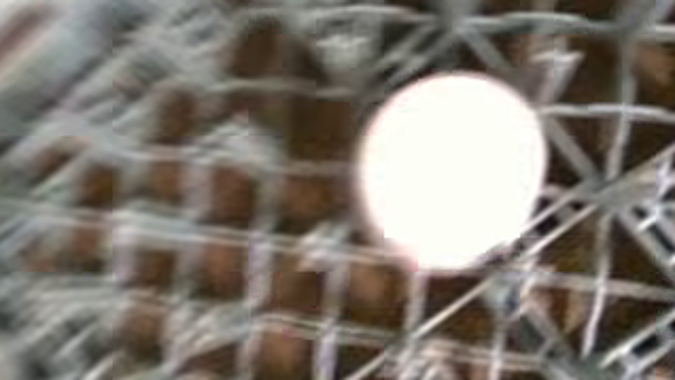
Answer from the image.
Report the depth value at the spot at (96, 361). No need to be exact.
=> It's 14 in away.
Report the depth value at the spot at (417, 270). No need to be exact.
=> It's 13 in away.
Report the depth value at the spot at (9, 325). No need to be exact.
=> It's 13 in away.
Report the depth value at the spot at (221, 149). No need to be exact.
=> It's 14 in away.
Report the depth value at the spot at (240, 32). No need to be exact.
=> It's 14 in away.
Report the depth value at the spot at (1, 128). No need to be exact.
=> It's 13 in away.
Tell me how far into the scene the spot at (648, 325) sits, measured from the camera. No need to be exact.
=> It's 12 in away.
